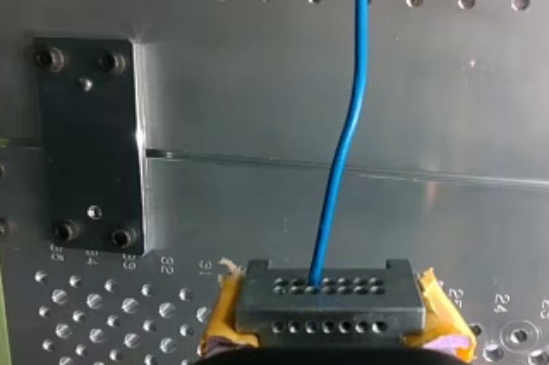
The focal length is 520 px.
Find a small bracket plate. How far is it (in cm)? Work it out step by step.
Pixel: (86, 67)
Edge pixels: (82, 39), (102, 251)
Size in pixels = √((102 − 82)² + (251 − 39)²) = 213 px
Real size ≈ 9.8 cm
Distance from the camera = focal length × real size / size in pixels = 520 × 9.8 / 213 = 23.9 cm
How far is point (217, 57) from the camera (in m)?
0.224
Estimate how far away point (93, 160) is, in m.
0.243
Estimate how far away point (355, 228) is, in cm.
23.5
